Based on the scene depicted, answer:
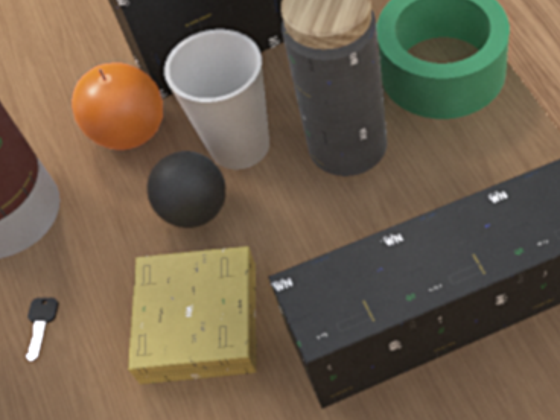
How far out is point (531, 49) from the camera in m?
1.64

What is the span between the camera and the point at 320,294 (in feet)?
1.75

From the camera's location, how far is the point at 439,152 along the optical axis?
2.212ft

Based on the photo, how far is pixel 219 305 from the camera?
598 mm

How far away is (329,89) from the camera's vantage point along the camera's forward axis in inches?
23.16

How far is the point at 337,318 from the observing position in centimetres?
52.2

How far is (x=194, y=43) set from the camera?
0.66 m

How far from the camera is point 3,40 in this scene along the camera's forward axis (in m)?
0.82
